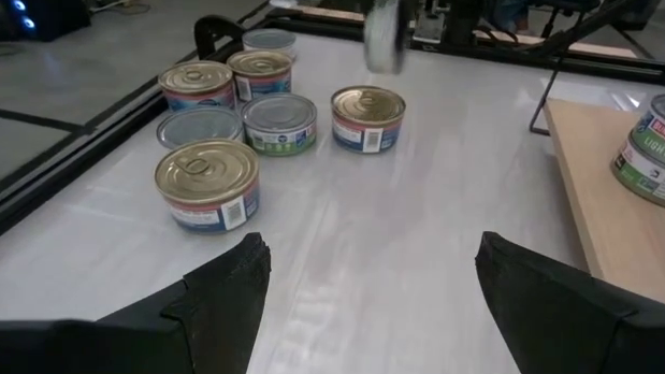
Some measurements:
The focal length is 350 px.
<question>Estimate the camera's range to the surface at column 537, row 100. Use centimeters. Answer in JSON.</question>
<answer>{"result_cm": 52.6}</answer>
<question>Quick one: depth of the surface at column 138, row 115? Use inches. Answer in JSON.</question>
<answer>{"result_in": 16.3}</answer>
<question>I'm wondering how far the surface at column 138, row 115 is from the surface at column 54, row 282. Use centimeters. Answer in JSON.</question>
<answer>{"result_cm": 21.8}</answer>
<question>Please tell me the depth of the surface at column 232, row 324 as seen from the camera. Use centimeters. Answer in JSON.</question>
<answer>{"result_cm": 7.8}</answer>
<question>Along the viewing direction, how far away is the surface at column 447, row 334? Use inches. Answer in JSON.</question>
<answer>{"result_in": 9.6}</answer>
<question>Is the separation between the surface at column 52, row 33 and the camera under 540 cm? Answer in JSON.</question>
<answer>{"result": true}</answer>
